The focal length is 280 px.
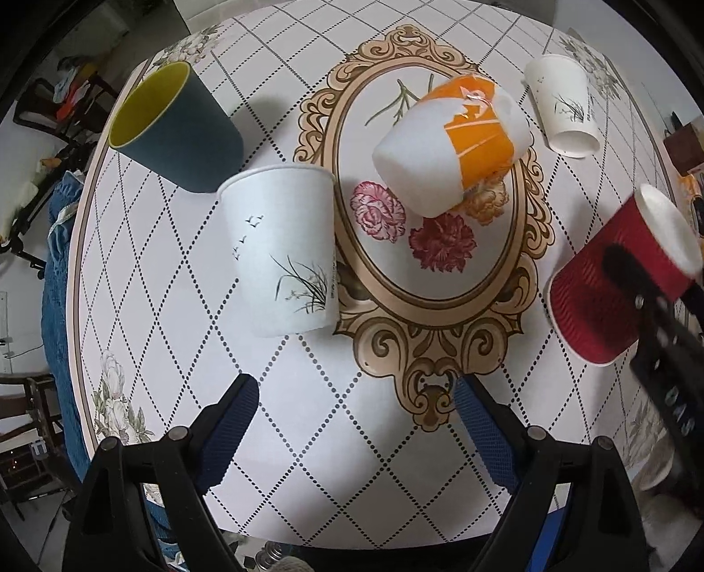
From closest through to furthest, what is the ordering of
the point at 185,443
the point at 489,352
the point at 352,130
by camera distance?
the point at 185,443 → the point at 489,352 → the point at 352,130

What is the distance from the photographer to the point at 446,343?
7.18 inches

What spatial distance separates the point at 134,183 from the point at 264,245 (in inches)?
9.28

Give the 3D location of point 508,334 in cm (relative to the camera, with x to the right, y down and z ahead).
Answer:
(11.7, 3.5, 17.9)

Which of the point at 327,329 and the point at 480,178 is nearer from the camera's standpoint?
the point at 480,178

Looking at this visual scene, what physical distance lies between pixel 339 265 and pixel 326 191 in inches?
2.31

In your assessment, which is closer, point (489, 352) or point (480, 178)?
point (480, 178)

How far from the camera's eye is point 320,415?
0.18 meters

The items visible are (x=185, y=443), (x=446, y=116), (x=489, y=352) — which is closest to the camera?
(x=185, y=443)

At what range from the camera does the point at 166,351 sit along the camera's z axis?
199mm

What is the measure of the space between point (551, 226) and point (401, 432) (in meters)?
0.21

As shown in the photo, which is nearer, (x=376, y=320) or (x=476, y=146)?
(x=476, y=146)

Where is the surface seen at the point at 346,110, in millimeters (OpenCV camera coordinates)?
(-5, -152, 203)

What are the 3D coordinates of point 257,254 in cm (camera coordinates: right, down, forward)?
(-4.8, -1.7, 13.4)

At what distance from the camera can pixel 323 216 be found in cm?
14.8

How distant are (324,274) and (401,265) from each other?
6.6cm

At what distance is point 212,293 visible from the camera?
19.9cm

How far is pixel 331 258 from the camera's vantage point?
0.15 metres

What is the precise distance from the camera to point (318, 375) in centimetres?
18.7

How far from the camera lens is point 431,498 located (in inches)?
6.72

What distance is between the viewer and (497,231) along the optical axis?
0.19 meters

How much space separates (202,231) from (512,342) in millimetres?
263
